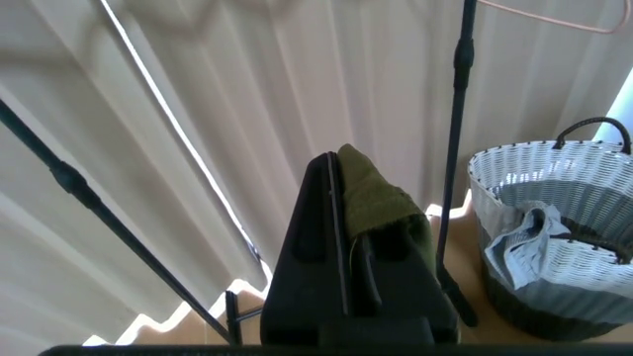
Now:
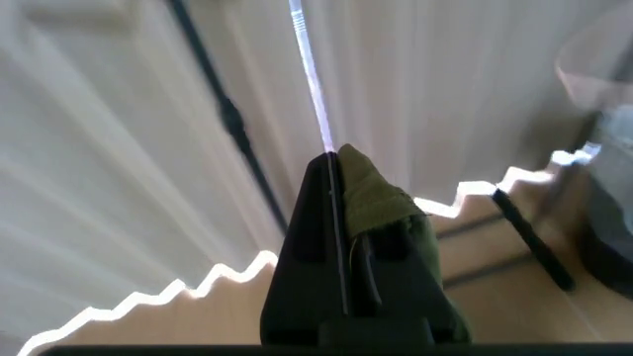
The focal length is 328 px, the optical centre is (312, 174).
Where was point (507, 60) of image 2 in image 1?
[387, 110]
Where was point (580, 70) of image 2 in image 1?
hidden
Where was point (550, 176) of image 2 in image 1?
[464, 213]
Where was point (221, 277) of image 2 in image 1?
[144, 324]
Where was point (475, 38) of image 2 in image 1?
[339, 94]
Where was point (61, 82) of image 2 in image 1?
out of view
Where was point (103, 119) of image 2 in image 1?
out of view
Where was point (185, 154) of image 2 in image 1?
[75, 205]
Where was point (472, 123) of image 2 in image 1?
hidden
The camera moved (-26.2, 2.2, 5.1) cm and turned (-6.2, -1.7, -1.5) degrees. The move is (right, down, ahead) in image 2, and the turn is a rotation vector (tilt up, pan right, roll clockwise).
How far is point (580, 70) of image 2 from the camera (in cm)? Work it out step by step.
In image 1: hidden, so can't triangulate
Depth ~ 90.5 cm
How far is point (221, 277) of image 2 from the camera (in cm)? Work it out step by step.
In image 1: (144, 324)
Lens distortion: small
With the camera's turn undone = (144, 324) rotated by (6.2, 1.7, 1.5) degrees = (159, 277)
Parallax in x = 159 - 221 = -62 px
Pixels from centre = 159 - 312 = -153 px
Depth = (focal length * move right - pixels from centre * move ahead) / parallax = (328 * (-26.2) - (-153) * 5.1) / (-62) = (-8593.6 - (-780.3)) / (-62) = -7813.3 / (-62) = 126.0 cm
